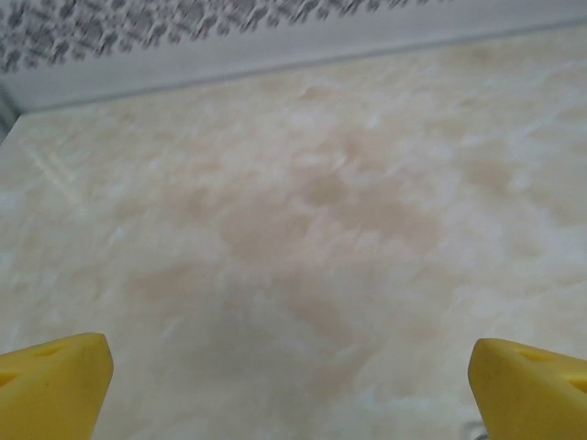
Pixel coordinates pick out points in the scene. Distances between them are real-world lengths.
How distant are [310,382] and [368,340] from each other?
0.043 metres

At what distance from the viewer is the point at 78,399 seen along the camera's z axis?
8.2cm

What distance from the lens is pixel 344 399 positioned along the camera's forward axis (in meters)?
0.203

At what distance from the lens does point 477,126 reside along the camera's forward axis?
1.078 ft

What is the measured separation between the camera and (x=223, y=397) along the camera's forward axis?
0.693 feet

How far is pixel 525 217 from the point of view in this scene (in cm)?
26.2

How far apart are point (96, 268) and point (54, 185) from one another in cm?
12.8

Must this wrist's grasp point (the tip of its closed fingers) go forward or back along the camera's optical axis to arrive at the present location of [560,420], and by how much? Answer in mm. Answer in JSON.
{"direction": "back", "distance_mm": 29}

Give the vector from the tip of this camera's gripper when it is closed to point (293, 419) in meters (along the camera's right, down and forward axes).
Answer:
(0.003, 0.075, 0.106)

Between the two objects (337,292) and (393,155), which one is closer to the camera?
(337,292)

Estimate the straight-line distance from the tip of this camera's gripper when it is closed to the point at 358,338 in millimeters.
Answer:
141

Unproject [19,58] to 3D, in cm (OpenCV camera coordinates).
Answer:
(-32.3, -19.9, 43.1)

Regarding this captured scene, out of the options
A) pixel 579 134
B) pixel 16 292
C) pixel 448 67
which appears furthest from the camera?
pixel 448 67

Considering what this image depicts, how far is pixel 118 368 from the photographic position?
0.753 ft

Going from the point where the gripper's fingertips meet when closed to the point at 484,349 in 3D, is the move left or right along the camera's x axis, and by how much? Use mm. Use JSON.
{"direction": "right", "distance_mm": 48}

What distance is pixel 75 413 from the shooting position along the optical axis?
0.266 ft

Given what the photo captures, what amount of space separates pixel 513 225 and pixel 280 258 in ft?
0.560

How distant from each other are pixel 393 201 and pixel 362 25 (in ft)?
0.880

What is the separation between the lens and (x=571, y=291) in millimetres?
224

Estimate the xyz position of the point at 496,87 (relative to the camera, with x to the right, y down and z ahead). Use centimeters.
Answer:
(21.2, -13.7, 36.1)

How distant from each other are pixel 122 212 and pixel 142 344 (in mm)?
130

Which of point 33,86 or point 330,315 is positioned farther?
point 33,86

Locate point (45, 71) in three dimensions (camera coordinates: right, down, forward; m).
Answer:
(-0.302, -0.190, 0.444)

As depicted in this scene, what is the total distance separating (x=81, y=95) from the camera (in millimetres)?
470

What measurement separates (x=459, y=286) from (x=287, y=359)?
0.121 meters

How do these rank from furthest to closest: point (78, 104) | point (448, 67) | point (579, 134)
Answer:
point (78, 104), point (448, 67), point (579, 134)
